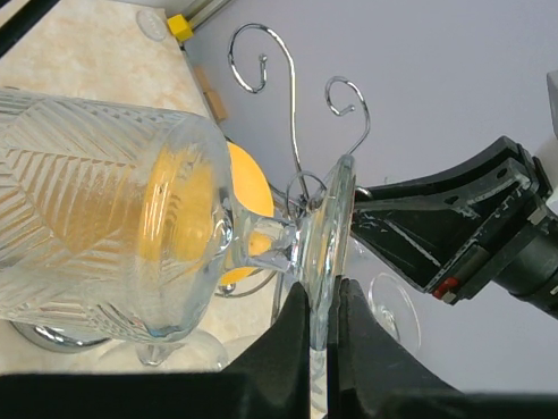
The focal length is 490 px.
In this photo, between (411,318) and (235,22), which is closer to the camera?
(411,318)

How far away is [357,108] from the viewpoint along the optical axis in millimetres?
751

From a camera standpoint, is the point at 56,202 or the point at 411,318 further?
the point at 411,318

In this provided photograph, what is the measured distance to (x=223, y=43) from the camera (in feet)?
2.814

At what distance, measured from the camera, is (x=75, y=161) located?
129mm

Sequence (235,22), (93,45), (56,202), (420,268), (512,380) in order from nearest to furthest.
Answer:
1. (512,380)
2. (56,202)
3. (420,268)
4. (93,45)
5. (235,22)

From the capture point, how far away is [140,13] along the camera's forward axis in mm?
779

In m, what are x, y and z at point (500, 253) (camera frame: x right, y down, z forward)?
(0.132, 0.026, 0.279)

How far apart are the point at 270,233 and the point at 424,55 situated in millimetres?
604

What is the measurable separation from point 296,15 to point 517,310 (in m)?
0.560

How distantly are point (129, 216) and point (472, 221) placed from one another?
0.730 ft

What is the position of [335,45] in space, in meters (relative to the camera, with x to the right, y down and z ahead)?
(0.087, -0.249, 0.751)

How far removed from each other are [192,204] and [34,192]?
0.038 metres

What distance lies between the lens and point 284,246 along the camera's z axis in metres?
0.158

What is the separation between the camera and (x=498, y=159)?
29.4cm

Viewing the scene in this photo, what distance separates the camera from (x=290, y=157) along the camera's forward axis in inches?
32.83

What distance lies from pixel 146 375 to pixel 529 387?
1.08 inches

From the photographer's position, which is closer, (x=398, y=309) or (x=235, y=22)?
(x=398, y=309)

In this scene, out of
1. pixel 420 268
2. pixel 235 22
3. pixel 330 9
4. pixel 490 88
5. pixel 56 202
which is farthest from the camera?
pixel 235 22

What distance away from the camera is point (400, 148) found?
2.385 feet

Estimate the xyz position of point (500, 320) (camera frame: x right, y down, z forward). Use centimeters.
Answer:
(33.1, 16.6, 69.6)

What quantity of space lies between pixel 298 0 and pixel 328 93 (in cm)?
14.9

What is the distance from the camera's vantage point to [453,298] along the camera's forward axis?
0.302 metres
